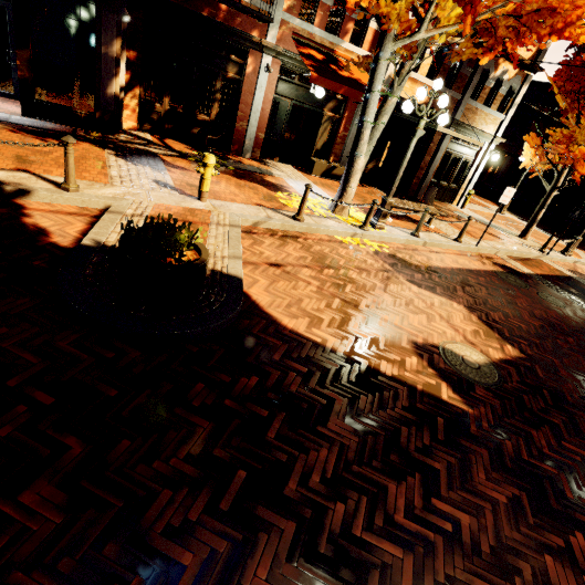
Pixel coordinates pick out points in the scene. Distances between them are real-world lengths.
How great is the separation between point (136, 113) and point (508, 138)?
3835 cm

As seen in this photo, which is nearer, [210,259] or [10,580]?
[10,580]

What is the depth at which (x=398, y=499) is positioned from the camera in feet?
10.2

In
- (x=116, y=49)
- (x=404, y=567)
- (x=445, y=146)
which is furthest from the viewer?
(x=445, y=146)

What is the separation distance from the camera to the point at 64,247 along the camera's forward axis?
16.3 ft

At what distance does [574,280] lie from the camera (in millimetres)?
12346

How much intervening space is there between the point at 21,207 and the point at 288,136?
1077 cm

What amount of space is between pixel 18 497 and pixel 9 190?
16.5ft

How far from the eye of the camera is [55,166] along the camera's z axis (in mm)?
6947

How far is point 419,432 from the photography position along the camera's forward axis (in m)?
3.87

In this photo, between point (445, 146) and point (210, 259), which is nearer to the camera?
point (210, 259)

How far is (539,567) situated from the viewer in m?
2.91

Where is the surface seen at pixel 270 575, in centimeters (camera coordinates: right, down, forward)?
(-15, 192, 236)

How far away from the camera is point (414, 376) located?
473cm

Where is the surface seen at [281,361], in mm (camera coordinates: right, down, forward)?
(-125, 831, 4239)

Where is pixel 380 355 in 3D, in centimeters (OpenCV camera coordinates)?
(126, 90, 493)

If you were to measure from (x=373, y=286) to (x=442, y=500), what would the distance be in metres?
4.15

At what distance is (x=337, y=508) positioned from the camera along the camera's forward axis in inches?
113

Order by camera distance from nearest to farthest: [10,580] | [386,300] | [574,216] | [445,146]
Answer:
[10,580] < [386,300] < [574,216] < [445,146]

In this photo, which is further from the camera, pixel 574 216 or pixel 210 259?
pixel 574 216

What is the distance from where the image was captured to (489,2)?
7138mm

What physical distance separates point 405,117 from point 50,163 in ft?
36.8

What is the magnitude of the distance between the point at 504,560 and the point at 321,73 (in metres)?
11.6
